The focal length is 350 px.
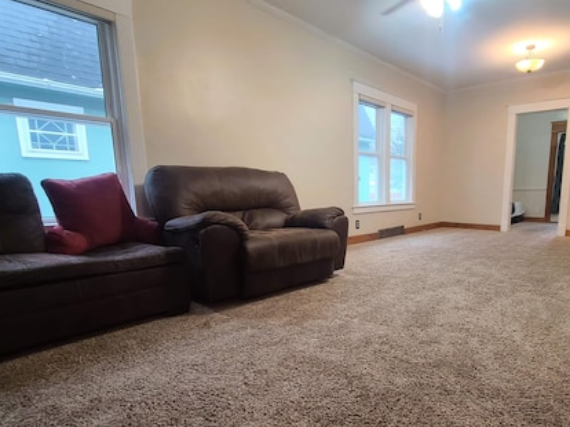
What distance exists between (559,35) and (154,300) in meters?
5.13

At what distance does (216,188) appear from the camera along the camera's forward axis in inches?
120

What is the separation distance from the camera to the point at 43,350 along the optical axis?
187 centimetres

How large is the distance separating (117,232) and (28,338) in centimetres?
86

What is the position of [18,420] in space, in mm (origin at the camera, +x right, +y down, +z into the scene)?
(-872, 706, 1287)

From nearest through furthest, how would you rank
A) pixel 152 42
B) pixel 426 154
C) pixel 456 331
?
pixel 456 331, pixel 152 42, pixel 426 154

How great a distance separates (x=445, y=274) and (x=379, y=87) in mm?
3226

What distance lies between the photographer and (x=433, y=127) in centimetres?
623

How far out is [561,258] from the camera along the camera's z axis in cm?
339

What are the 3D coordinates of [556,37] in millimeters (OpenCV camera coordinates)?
(3313, -2121, 4044)

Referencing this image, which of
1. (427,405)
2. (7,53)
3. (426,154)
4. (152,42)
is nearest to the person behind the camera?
(427,405)

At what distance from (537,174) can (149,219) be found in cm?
822

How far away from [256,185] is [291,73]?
1.54 meters

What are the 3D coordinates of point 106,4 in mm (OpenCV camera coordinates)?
(-1188, -1422, 2925)

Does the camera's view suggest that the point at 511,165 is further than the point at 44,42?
Yes

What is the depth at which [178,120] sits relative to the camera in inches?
129

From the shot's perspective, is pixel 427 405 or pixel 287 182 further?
pixel 287 182

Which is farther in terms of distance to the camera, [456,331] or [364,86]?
[364,86]

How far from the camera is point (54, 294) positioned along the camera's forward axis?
1897 millimetres

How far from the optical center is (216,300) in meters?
2.45

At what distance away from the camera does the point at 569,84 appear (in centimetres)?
502

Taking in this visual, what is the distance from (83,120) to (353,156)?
3018 mm

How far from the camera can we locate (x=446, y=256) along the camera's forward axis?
3.71 m
